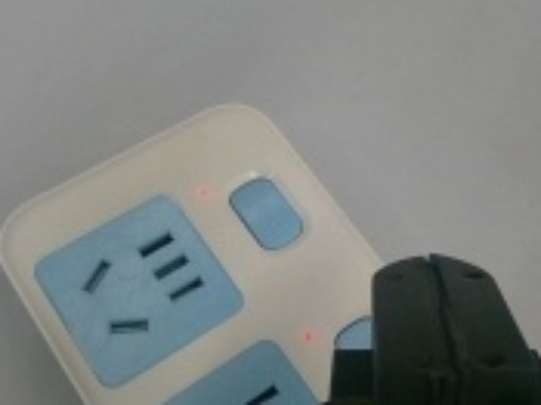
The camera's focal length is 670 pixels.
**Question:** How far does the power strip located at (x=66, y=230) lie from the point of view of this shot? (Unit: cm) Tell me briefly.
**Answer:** 15.7 centimeters.

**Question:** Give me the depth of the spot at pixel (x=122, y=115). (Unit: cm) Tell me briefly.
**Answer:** Roughly 20.6 centimeters from the viewpoint.

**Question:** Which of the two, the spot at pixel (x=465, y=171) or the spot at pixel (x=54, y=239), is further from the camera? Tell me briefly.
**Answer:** I'd go with the spot at pixel (x=465, y=171).

